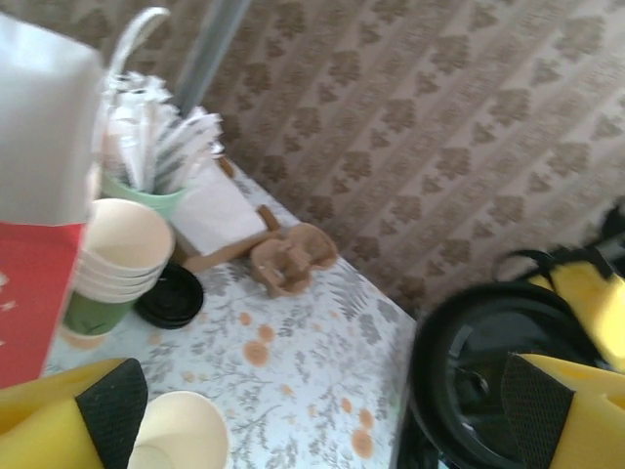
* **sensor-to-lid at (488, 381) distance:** 16cm.
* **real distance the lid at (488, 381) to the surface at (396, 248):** 71cm.
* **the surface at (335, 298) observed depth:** 73cm.
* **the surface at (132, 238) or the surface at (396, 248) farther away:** The surface at (396, 248).
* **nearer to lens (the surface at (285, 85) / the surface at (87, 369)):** The surface at (87, 369).
